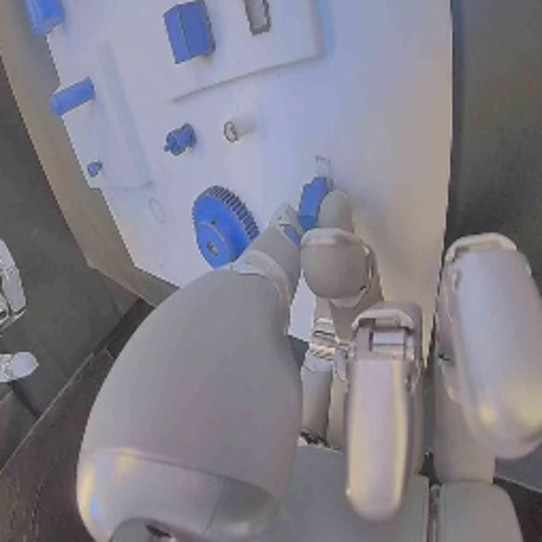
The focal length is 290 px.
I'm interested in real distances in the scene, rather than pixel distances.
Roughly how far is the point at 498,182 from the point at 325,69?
81 millimetres

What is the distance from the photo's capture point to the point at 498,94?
7.9 cm

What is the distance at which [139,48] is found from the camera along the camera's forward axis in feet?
0.54

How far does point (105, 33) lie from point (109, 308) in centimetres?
133.7

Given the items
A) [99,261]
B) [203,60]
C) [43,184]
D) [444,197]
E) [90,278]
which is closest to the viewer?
[444,197]

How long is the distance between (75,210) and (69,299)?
827mm

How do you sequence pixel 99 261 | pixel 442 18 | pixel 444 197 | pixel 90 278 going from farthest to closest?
pixel 90 278 > pixel 99 261 > pixel 444 197 > pixel 442 18

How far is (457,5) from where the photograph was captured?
73 mm

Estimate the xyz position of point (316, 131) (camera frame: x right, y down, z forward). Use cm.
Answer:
(2.1, -5.3, 12.9)

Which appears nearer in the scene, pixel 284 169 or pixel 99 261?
pixel 284 169

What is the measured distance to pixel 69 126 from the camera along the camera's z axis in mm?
285

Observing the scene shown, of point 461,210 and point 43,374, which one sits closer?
point 461,210

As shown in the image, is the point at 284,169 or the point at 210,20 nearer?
the point at 210,20

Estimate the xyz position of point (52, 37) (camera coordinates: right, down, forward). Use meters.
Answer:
(-0.248, -0.212, 0.234)

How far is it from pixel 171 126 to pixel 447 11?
0.582 ft

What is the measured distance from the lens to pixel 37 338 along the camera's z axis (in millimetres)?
1035

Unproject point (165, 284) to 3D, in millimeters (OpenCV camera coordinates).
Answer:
(-148, 15, 391)

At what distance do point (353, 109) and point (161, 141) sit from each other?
0.516ft

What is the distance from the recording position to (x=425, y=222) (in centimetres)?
11.9

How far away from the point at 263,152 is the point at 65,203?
2.075ft

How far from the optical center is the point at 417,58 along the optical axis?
8.7cm

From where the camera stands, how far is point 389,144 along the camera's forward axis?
0.11 metres

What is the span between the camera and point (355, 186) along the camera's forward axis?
13.3cm
